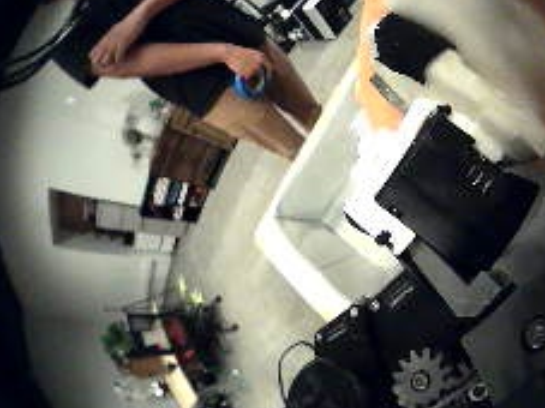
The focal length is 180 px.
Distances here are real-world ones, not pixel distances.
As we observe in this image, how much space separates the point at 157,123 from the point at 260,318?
2.351 m

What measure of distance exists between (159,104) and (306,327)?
8.672ft

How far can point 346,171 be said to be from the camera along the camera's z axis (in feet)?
1.112

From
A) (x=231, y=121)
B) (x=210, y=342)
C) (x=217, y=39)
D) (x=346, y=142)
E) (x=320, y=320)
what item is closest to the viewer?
(x=346, y=142)

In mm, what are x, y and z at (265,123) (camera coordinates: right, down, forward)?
(-28, -259, 558)

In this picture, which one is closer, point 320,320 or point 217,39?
point 217,39

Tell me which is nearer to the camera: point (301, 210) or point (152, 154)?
point (301, 210)

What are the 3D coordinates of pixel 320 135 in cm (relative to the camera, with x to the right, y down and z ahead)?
(6.9, -10.1, 25.0)

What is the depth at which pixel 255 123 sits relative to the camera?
548mm

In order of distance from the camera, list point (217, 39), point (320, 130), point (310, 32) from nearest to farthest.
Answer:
point (320, 130) → point (217, 39) → point (310, 32)

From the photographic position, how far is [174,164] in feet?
6.491

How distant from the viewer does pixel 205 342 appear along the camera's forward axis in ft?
6.443

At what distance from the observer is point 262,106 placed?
0.526 metres

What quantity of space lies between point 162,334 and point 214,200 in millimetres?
1788

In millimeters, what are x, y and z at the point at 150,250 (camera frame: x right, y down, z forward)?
(-2095, 805, 2781)

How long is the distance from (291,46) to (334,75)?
1.102m

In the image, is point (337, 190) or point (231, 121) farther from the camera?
point (231, 121)

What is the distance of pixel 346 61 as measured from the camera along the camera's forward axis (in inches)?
50.95

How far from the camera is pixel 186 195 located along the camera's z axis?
2452 millimetres

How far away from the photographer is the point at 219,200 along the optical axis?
7.512 ft

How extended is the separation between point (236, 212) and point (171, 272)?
7.787 feet

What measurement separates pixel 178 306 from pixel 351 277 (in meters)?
3.660

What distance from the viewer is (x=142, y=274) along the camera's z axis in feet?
9.272
